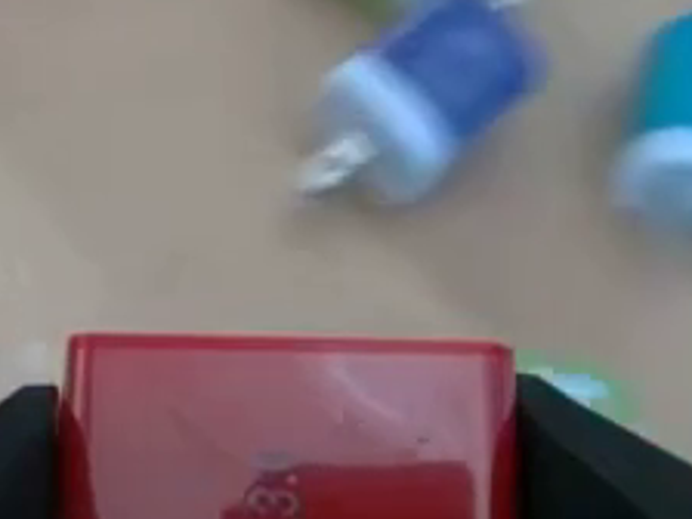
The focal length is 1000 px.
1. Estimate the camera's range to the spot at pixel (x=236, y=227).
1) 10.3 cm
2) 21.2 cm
2
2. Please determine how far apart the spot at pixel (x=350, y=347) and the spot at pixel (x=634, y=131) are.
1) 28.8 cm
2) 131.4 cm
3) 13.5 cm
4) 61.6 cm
3
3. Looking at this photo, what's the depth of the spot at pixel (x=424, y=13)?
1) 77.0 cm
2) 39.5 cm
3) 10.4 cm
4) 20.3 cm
4
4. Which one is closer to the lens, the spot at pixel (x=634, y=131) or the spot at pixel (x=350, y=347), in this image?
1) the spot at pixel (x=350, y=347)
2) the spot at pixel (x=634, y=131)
1
